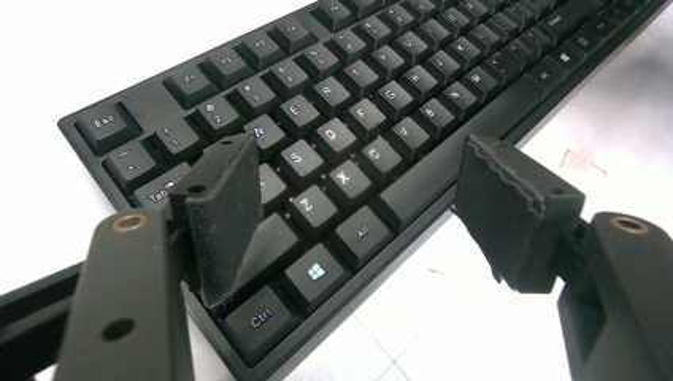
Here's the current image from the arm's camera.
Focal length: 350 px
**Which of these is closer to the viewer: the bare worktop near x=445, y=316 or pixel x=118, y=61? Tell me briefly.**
The bare worktop near x=445, y=316, it seems.

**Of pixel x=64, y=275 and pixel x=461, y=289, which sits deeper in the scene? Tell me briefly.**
Pixel x=461, y=289 is more distant.

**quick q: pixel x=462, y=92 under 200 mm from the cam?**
yes

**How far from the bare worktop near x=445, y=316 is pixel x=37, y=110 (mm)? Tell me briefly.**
approx 201 mm

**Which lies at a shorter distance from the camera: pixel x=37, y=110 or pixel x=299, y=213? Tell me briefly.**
pixel x=299, y=213

